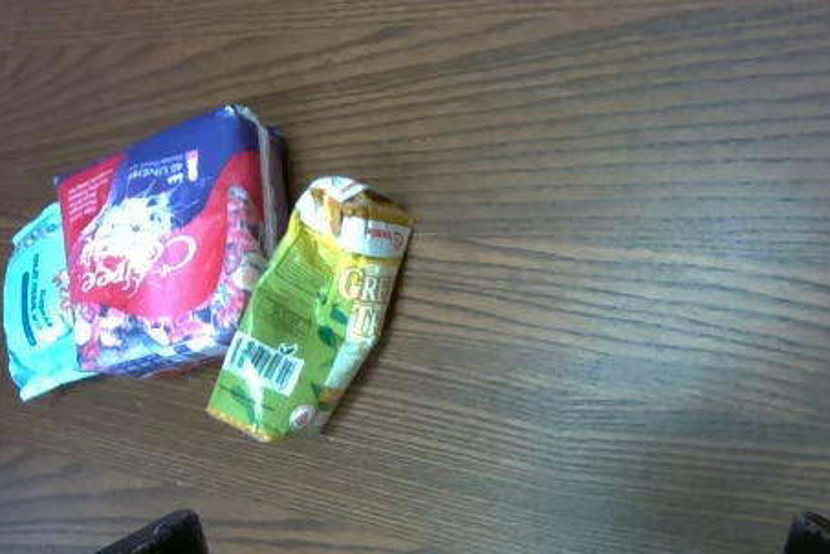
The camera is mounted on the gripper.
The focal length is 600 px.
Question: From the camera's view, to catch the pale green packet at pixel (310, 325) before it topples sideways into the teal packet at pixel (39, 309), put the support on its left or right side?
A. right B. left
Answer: B. left

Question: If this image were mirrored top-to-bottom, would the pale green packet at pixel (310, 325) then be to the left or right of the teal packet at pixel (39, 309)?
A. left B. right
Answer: B. right

